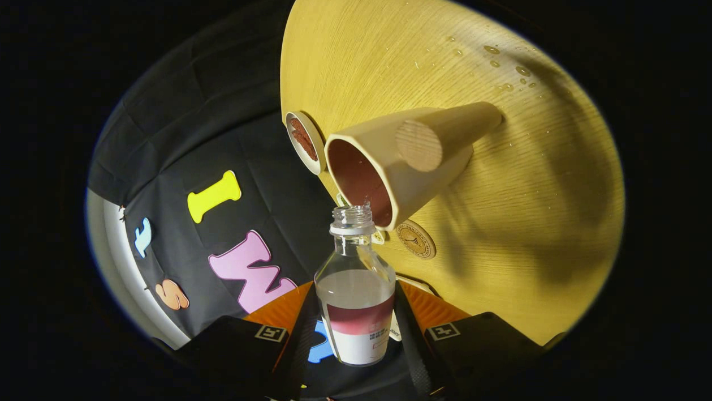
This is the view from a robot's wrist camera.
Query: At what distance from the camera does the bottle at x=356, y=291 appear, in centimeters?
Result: 10.5 centimeters
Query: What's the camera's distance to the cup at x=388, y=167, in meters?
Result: 0.086 meters
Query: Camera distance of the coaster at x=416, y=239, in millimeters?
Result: 311 millimeters
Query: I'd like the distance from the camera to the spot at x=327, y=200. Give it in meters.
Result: 0.716 meters
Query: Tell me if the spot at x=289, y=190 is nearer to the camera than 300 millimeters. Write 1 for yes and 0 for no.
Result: 0
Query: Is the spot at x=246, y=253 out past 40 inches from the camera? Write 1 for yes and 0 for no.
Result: 0
